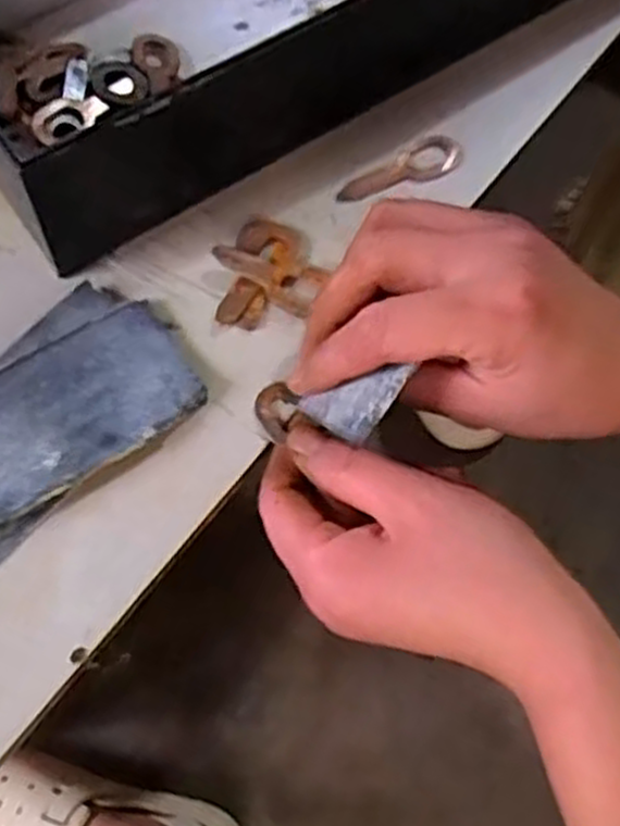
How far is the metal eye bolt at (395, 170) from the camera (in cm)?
36.2
